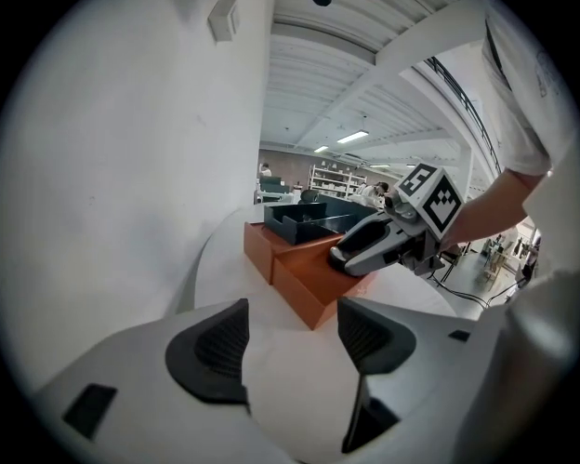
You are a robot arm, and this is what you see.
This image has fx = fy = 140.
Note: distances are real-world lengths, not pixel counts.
Pixel (271,291) is how far from pixel (375,171)? ~512.3 cm.
Say which is nearer to the lens: pixel (389,133) or pixel (271,291). Pixel (271,291).
Is pixel (262,323) less than 8 cm from the camera? Return a boolean. False
